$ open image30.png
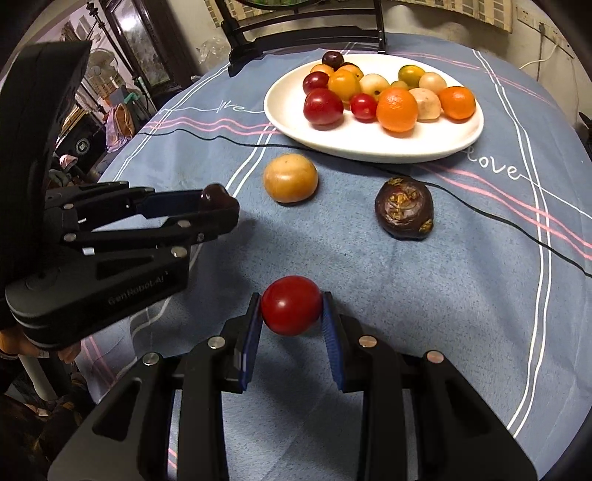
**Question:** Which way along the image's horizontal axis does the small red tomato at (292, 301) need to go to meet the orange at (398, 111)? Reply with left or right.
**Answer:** right

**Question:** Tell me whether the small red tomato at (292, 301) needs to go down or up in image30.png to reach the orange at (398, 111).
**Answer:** up

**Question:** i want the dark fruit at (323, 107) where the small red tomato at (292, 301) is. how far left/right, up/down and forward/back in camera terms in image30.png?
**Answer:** left: 30mm, then down: 155mm, then back: 87mm

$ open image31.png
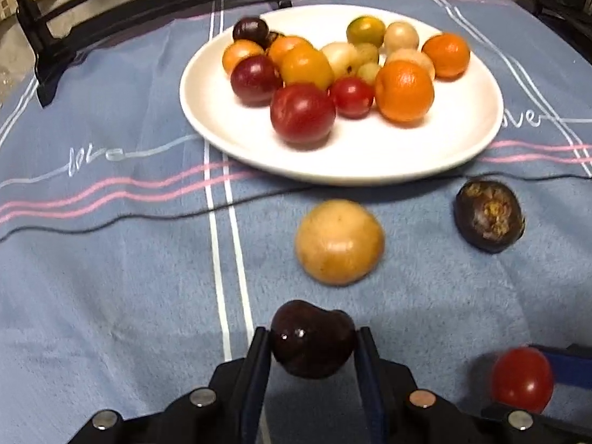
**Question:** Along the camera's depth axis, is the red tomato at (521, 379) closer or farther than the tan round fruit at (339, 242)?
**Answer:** closer

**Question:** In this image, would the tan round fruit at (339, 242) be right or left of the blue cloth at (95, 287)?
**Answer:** right

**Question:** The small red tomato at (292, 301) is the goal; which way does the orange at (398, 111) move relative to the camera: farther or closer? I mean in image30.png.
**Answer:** closer

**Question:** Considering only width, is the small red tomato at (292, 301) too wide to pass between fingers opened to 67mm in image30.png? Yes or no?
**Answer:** no

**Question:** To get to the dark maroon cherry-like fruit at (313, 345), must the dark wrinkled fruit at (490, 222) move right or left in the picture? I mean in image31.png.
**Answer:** left

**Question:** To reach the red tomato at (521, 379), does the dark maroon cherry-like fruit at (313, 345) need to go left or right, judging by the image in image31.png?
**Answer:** right

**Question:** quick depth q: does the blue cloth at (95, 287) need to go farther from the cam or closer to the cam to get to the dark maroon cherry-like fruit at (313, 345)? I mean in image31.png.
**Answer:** closer

